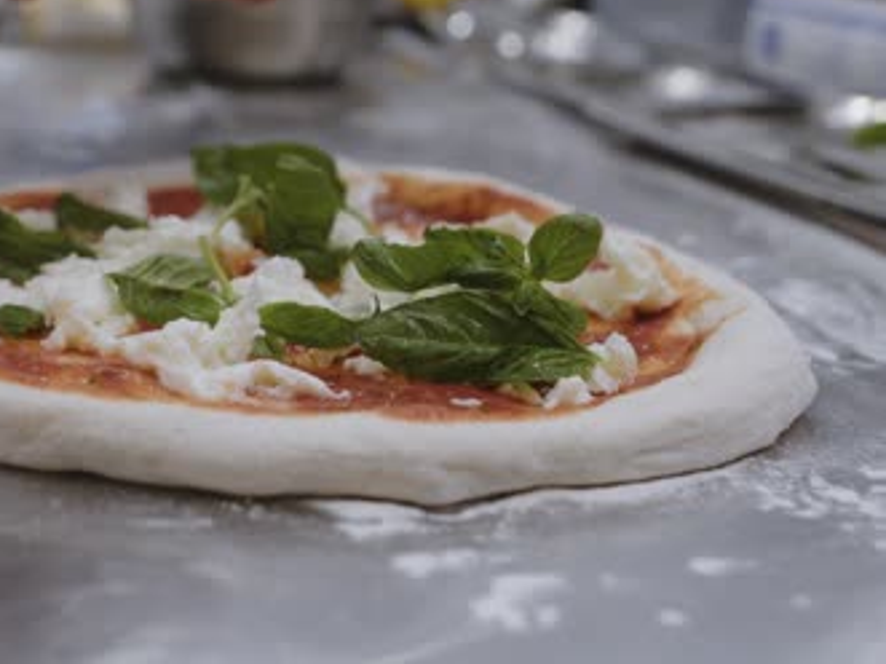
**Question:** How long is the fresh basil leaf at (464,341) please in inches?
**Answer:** 2.5 inches

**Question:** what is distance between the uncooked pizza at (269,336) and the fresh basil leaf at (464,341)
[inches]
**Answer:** 2.2 inches

